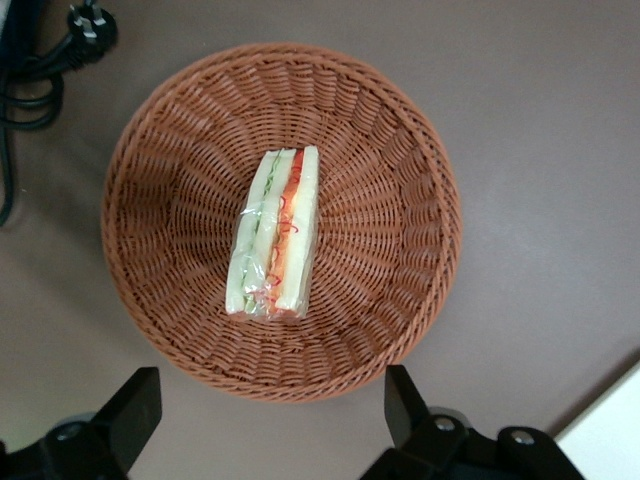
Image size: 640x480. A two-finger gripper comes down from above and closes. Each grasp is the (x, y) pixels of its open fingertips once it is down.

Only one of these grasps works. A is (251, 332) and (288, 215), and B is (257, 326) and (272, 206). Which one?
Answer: B

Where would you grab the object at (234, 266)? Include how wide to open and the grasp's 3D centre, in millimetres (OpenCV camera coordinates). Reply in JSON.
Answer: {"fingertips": [[210, 259], [328, 259]], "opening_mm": 83, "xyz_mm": [-38, 10, 272]}

